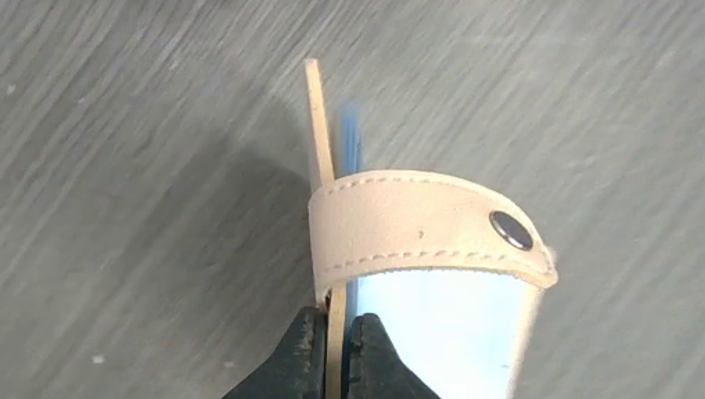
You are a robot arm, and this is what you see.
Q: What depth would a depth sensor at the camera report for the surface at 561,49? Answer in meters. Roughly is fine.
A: 0.22 metres.
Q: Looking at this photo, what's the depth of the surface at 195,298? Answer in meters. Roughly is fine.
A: 0.21 metres.
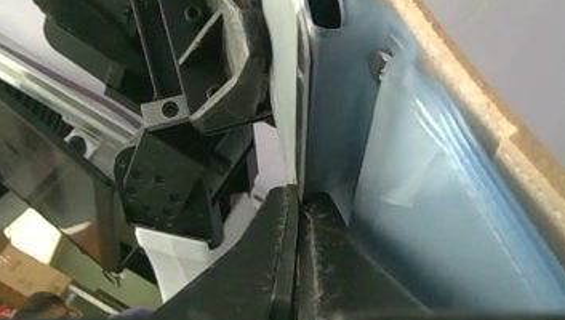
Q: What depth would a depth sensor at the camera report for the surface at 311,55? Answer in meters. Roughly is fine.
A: 0.12 metres.
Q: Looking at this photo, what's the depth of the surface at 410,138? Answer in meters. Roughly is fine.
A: 0.11 metres.
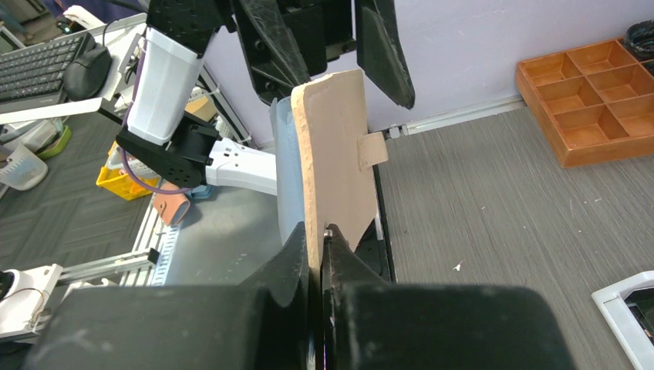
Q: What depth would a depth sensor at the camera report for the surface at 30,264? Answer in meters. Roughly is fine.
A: 2.28 metres.
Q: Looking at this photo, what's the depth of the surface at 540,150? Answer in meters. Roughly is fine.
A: 0.61 metres.
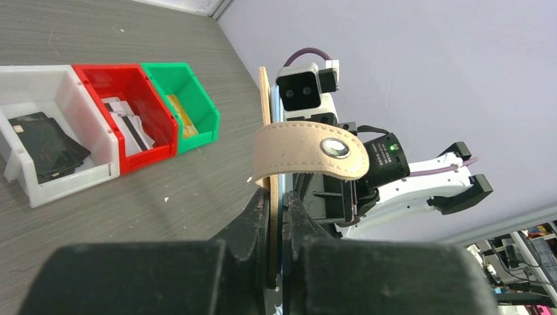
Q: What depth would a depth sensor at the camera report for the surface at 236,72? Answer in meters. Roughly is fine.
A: 0.92 metres.
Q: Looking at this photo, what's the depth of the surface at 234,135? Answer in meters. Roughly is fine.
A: 0.76 metres.
